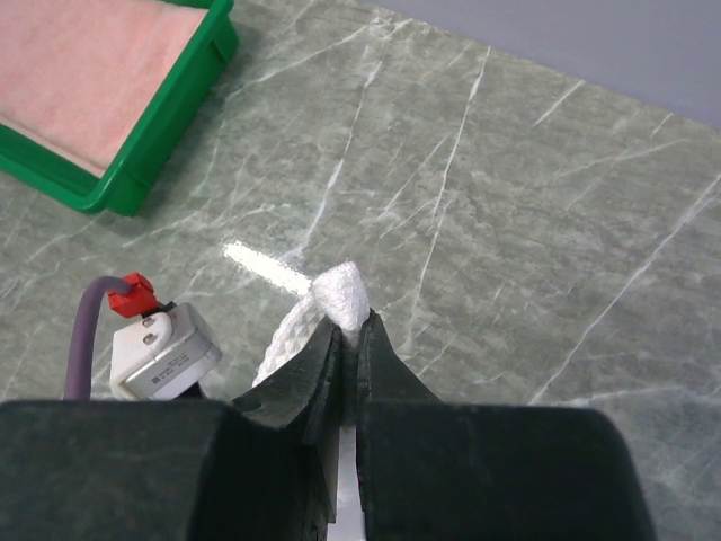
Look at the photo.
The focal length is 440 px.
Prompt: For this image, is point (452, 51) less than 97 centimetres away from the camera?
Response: yes

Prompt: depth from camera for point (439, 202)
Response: The depth is 39.6 centimetres.

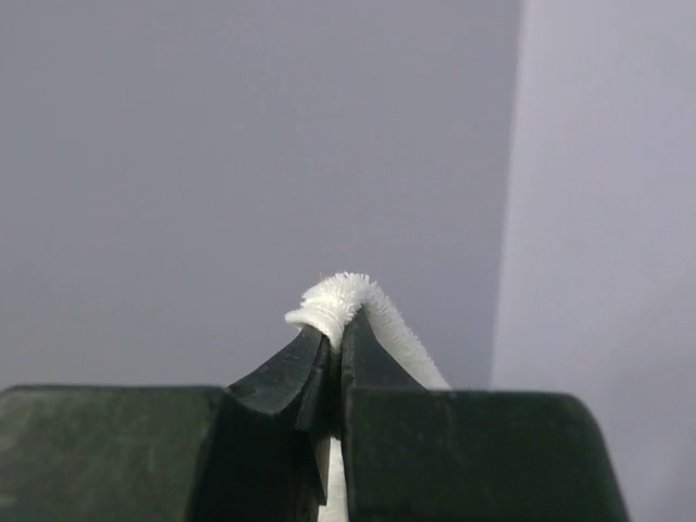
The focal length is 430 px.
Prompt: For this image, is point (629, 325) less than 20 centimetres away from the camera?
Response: no

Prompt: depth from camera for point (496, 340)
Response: The depth is 68.0 centimetres.

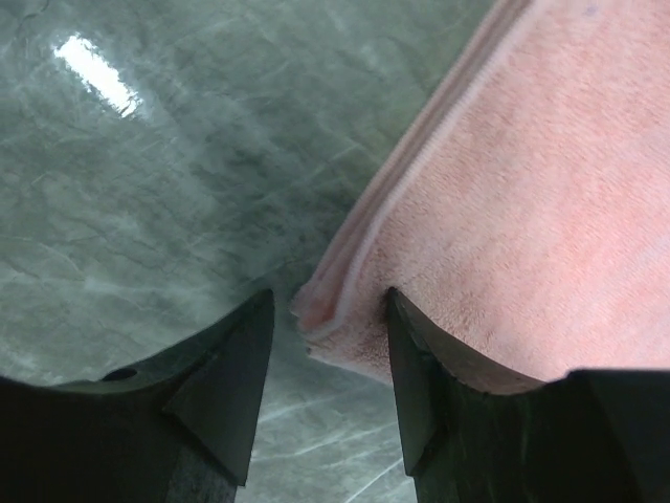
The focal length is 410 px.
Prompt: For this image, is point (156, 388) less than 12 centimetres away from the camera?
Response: yes

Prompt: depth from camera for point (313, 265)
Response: The depth is 15.0 centimetres.

